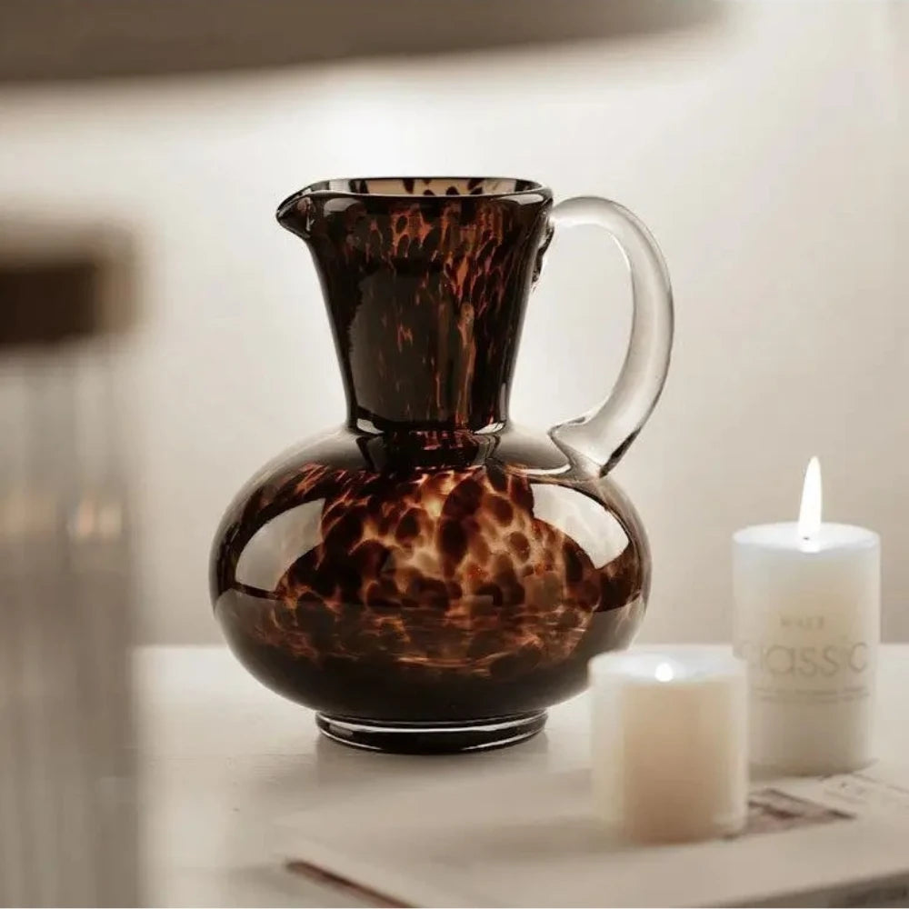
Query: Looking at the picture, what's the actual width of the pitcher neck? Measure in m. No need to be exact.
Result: About 0.10 meters
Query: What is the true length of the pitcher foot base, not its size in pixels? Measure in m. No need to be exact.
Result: About 0.09 meters
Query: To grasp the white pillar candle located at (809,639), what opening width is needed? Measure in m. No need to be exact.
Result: About 0.05 meters
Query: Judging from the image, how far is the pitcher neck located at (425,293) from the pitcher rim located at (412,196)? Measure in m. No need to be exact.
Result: About 0.04 meters
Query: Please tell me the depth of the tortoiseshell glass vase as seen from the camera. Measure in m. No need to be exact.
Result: About 0.98 meters
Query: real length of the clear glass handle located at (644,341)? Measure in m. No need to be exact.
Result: About 0.10 meters
